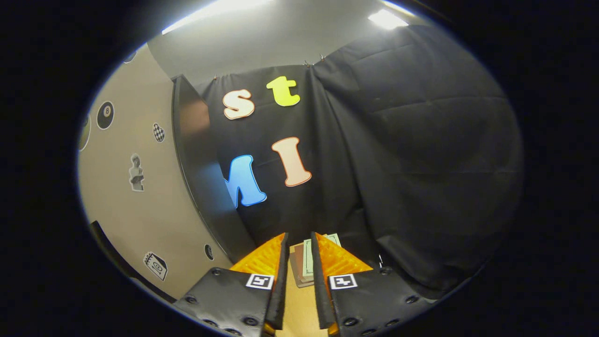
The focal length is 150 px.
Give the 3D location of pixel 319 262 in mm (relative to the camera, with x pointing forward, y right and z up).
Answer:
(88, 14, -74)

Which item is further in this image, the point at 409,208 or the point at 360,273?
the point at 409,208

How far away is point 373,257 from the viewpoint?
80.4 centimetres

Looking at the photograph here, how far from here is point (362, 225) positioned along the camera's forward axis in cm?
84.2

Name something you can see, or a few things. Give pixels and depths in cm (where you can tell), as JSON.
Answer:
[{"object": "bench", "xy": [295, 309]}, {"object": "paper-covered book", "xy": [306, 262], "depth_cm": 50.4}]

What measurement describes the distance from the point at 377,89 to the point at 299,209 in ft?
2.920

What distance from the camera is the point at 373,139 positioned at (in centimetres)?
67.3

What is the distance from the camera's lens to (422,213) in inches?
19.89

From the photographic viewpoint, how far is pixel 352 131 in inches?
29.54

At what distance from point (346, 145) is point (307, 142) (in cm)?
24.8

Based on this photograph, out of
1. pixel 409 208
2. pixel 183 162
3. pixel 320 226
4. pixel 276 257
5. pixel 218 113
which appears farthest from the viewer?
pixel 320 226

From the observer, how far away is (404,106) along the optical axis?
1.575 ft

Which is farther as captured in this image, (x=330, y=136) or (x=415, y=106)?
(x=330, y=136)

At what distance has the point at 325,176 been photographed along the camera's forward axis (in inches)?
35.77

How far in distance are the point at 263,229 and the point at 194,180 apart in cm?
64.0

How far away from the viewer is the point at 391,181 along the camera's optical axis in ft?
2.091

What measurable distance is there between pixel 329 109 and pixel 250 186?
2.337ft

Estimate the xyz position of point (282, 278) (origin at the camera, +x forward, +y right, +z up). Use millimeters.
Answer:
(70, -11, -75)
